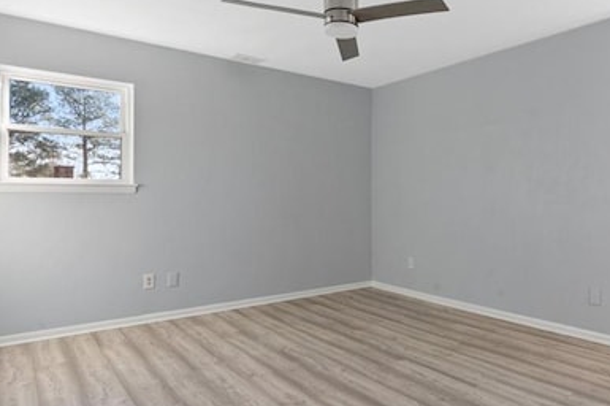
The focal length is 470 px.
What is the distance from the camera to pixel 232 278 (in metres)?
5.25

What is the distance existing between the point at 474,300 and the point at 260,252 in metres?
2.42

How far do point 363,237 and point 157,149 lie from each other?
8.99ft

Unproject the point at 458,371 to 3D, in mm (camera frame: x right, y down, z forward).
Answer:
(1068, 1166, 3107)

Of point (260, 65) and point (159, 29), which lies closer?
point (159, 29)

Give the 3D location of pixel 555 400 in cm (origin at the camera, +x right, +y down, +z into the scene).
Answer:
(148, 117, 257)

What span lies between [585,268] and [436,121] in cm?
234

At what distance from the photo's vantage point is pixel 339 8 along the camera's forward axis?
116 inches

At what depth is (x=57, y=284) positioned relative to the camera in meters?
4.40

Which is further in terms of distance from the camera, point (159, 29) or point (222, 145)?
point (222, 145)

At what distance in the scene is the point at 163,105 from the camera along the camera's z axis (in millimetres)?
4868

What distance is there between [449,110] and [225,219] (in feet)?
9.00

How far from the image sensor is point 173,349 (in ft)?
12.8

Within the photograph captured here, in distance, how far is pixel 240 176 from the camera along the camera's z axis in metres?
5.29

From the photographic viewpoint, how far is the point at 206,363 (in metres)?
3.54

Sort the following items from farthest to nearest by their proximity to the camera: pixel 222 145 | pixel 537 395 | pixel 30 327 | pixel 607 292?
pixel 222 145 > pixel 30 327 > pixel 607 292 > pixel 537 395

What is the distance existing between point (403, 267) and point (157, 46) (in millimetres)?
3624

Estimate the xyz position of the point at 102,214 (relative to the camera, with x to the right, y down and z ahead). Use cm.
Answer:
(-179, 11, 460)

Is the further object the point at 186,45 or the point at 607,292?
the point at 186,45

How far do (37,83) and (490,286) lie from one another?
4552 millimetres

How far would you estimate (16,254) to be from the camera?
13.9 ft

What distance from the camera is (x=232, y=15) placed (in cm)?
390

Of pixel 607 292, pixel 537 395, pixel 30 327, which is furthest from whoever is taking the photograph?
pixel 30 327
